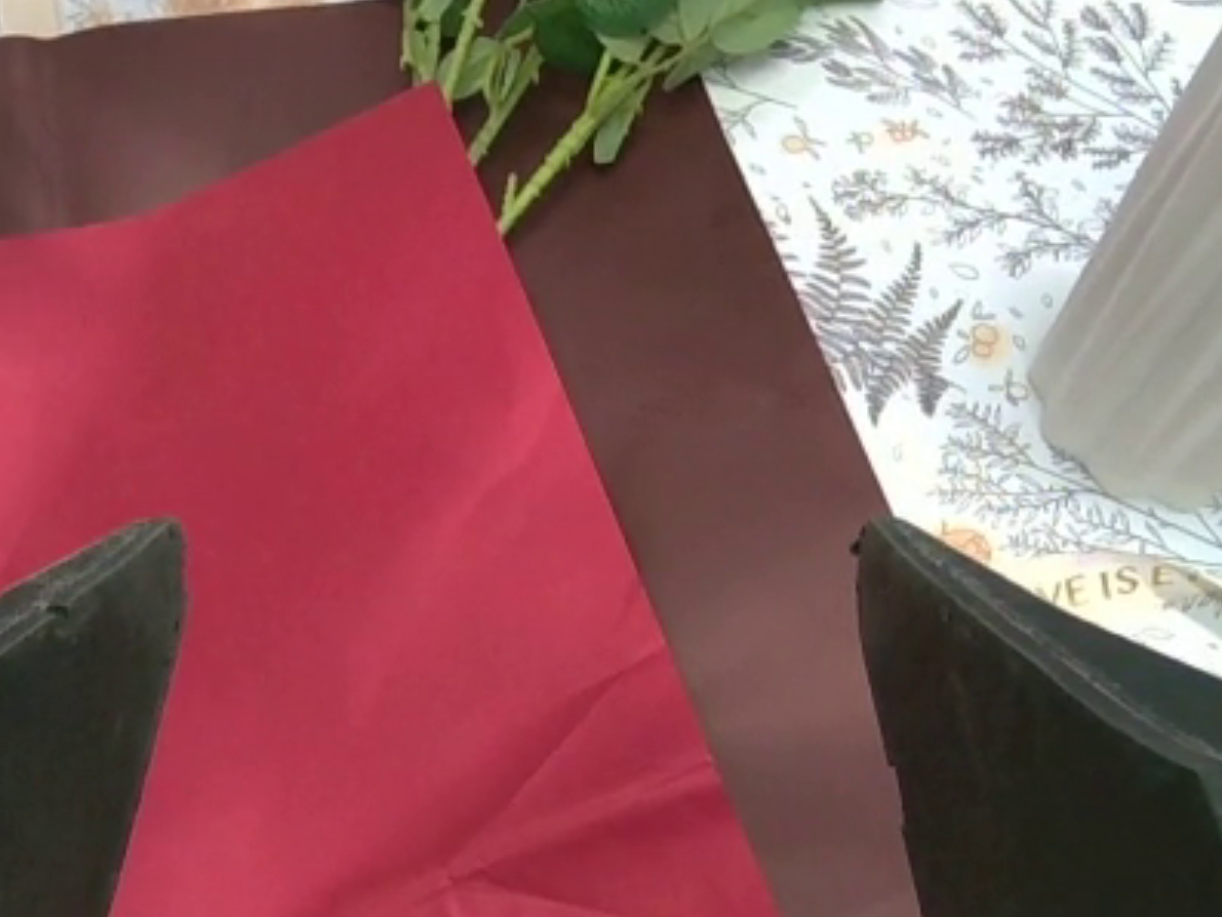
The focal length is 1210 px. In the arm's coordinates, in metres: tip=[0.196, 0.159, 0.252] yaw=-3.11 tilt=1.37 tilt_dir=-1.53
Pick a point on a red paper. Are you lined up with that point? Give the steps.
Red paper: at (441, 875)
Spot straight below the gripper: (596, 827)
Offset right in the picture ≈ -0.044 m
Offset up in the picture ≈ -0.012 m
Picture right, in the arm's axes = (cos(yaw), sin(yaw)) = (cos(-3.11), sin(-3.11)) = (-1.000, -0.032)
Picture up, in the arm's axes = (-sin(yaw), cos(yaw)) = (0.032, -1.000)
Move = offset right · picture right + offset up · picture up = -0.044 · (-1.000, -0.032) + (-0.012) · (0.032, -1.000) = (0.044, 0.013) m
Target = tip + move = (0.196, 0.159) + (0.044, 0.013) = (0.240, 0.172) m
Distance to move = √(0.044² + 0.013²) = 0.046 m
Lined up (within 0.02 m)? 0.046 ≥ 0.02, so no
